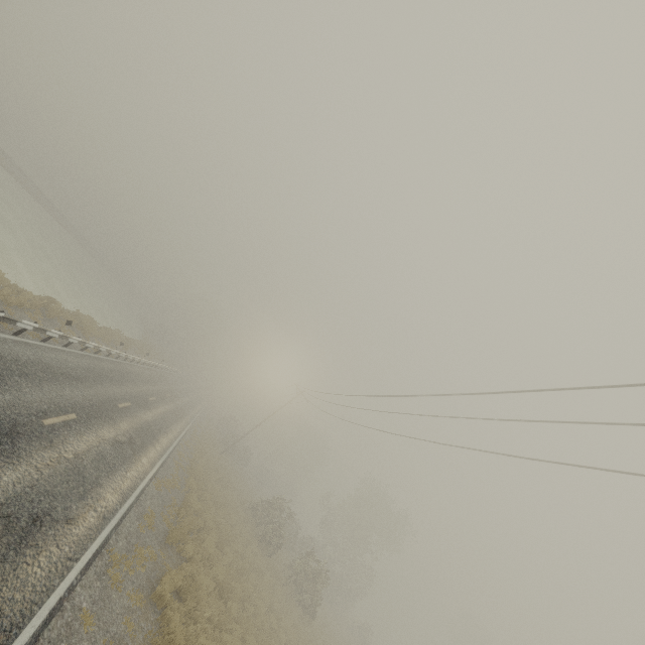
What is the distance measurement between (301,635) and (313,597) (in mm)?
4070

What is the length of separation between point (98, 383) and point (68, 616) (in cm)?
1181

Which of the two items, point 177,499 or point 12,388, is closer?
point 12,388

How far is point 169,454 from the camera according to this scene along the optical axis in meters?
19.7

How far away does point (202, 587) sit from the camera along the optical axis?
11.8 meters

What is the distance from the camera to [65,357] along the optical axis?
14.8 meters

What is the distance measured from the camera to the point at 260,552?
23062 millimetres

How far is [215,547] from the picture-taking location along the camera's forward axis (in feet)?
53.1

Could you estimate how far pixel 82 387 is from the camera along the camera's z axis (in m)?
14.0

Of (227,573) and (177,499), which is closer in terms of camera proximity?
(227,573)

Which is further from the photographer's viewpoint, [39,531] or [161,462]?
[161,462]

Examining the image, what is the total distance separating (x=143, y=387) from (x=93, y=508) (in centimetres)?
1679

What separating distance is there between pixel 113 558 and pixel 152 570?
6.94ft

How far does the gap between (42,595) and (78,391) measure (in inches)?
354

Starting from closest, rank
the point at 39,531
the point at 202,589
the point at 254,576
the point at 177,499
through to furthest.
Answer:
the point at 39,531, the point at 202,589, the point at 177,499, the point at 254,576

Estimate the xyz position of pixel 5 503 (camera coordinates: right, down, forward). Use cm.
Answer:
(-646, 369, 657)

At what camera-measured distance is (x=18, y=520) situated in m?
6.61

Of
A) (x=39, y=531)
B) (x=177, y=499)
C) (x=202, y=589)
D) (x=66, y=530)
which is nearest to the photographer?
(x=39, y=531)

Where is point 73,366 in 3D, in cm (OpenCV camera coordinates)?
(-1146, 201, 1481)
